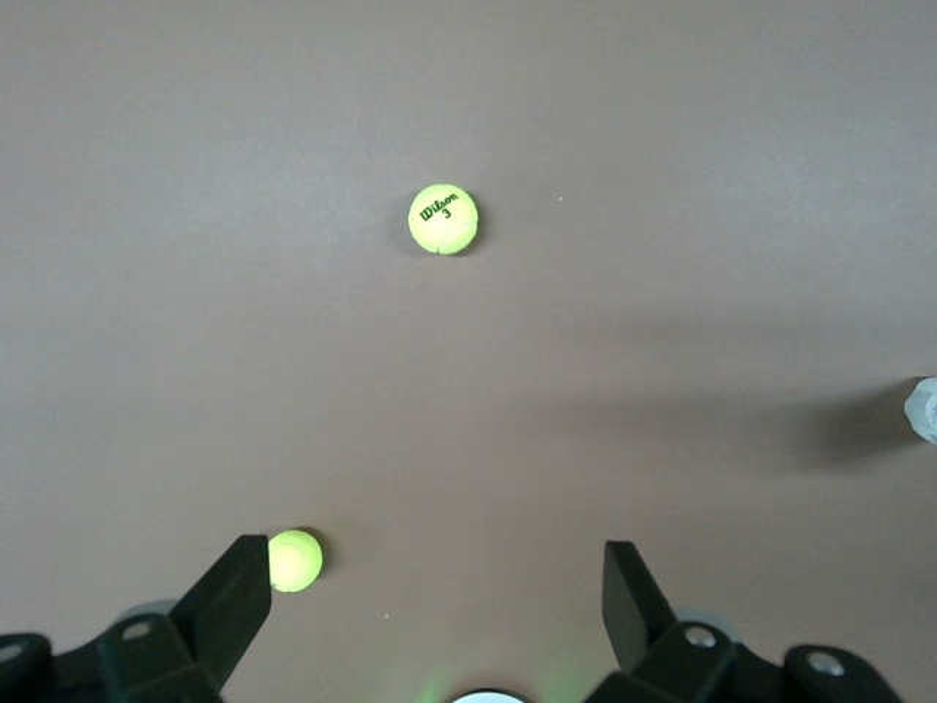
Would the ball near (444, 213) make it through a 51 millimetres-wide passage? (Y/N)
N

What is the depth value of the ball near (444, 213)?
About 542 millimetres

